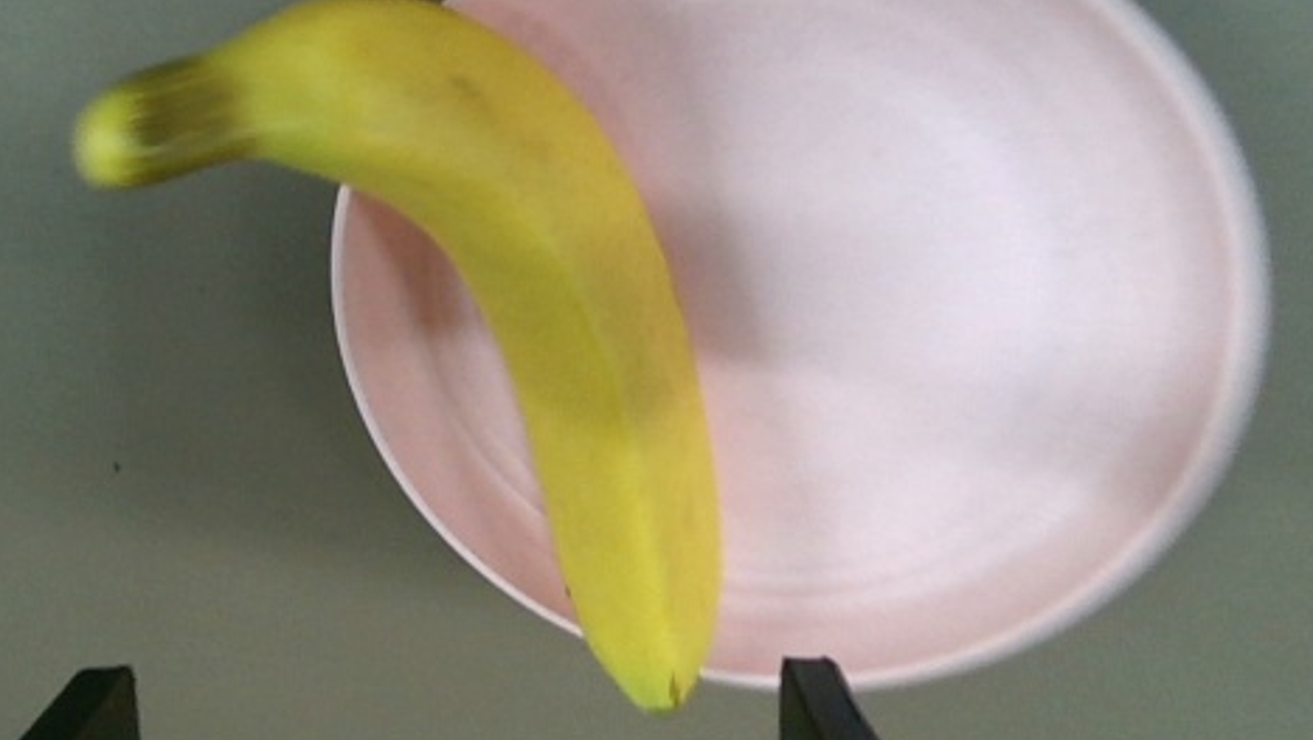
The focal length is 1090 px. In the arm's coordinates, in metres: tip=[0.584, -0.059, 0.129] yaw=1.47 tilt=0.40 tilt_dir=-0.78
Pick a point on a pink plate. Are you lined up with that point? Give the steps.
Pink plate: at (954, 203)
Spot straight below the gripper: (577, 404)
Error right in the picture ≈ 0.077 m
Error up in the picture ≈ 0.039 m
Picture right, in the arm's axes = (cos(yaw), sin(yaw)) = (cos(1.47), sin(1.47)) = (0.101, 0.995)
Picture up, in the arm's axes = (-sin(yaw), cos(yaw)) = (-0.995, 0.101)
Move = error right × picture right + error up × picture up = 0.077 × (0.101, 0.995) + 0.039 × (-0.995, 0.101) = (-0.031, 0.081) m
Goal = tip + move = (0.584, -0.059) + (-0.031, 0.081) = (0.553, 0.022) m
Length of the move = √((-0.031)² + 0.081²) = 0.087 m
Lined up (within 0.02 m)? 0.087 ≥ 0.02, so no
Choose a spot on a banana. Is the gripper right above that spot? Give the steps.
Banana: at (386, 97)
Spot straight below the gripper: (577, 404)
Error right in the picture ≈ -0.033 m
Error up in the picture ≈ 0.071 m
Picture right, in the arm's axes = (cos(yaw), sin(yaw)) = (cos(1.47), sin(1.47)) = (0.101, 0.995)
Picture up, in the arm's axes = (-sin(yaw), cos(yaw)) = (-0.995, 0.101)
Move = error right × picture right + error up × picture up = -0.033 × (0.101, 0.995) + 0.071 × (-0.995, 0.101) = (-0.074, -0.026) m
Goal = tip + move = (0.584, -0.059) + (-0.074, -0.026) = (0.510, -0.085) m
Length of the move = √((-0.074)² + (-0.026)²) = 0.078 m
Lined up (within 0.02 m)? 0.078 ≥ 0.02, so no
